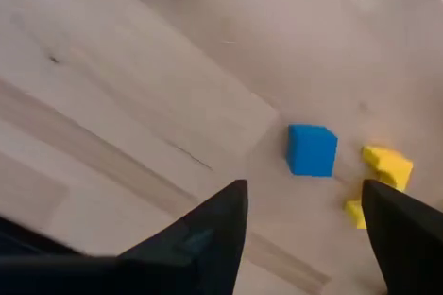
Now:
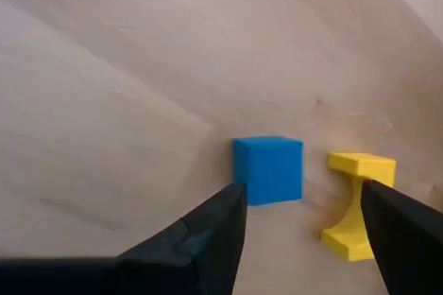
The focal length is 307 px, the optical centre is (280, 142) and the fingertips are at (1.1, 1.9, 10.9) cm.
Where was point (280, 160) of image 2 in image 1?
[319, 147]
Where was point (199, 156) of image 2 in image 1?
[267, 132]
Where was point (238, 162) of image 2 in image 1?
[291, 142]
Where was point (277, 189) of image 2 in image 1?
[314, 167]
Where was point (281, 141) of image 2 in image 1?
[322, 134]
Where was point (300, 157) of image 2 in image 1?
[335, 147]
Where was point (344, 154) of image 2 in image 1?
[374, 150]
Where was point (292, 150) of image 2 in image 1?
[329, 142]
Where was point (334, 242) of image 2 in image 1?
[352, 213]
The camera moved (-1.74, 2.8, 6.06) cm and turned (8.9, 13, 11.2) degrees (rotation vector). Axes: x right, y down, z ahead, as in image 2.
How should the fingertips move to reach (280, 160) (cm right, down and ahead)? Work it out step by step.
In image 1: (319, 147)
Lens distortion: small
Corrected for the turn = (319, 147) rotated by (-8.9, -13, -11.2) degrees = (254, 194)
Shift in y = 194 − 160 = 34 px
Pixels from centre = 194 − 142 = 52 px
Depth = (focal length × move down − pixels from centre × move ahead) ÷ shift = (307 × 2.8 − 52 × 6.06) ÷ 34 = (859.6 − 315.12) ÷ 34 = 544.48 ÷ 34 = 16.0 cm
Right of the camera = (x − centre x) × depth ÷ focal length = (280 − 280) × 16.0 ÷ 307 = 0.0 cm
Down from the camera = (y − centre y) × depth ÷ focal length = (160 − 142) × 16.0 ÷ 307 = 0.9 cm
From the fingertips = (right, down, depth) − fingertips = (0.0, 0.9, 16.0) − (1.1, 1.9, 10.9) = (-1.1, -1.0, 5.1) cm
If I closed now, would that point be between the fingertips? no
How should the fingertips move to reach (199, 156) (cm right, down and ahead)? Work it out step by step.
In image 1: (267, 132)
Lens distortion: small
Corrected for the turn = (267, 132) rotated by (-8.9, -13, -11.2) degrees = (198, 190)
Shift in y = 190 − 156 = 34 px
Pixels from centre = 190 − 142 = 48 px
Depth = (focal length × move down − pixels from centre × move ahead) ÷ shift = (307 × 2.8 − 48 × 6.06) ÷ 34 = (859.6 − 290.88) ÷ 34 = 568.72 ÷ 34 = 16.7 cm
Right of the camera = (x − centre x) × depth ÷ focal length = (199 − 280) × 16.7 ÷ 307 = -4.4 cm
Down from the camera = (y − centre y) × depth ÷ focal length = (156 − 142) × 16.7 ÷ 307 = 0.8 cm
From the fingertips = (right, down, depth) − fingertips = (-4.4, 0.8, 16.7) − (1.1, 1.9, 10.9) = (-5.5, -1.1, 5.8) cm
If I closed now, would that point be between the fingertips? no
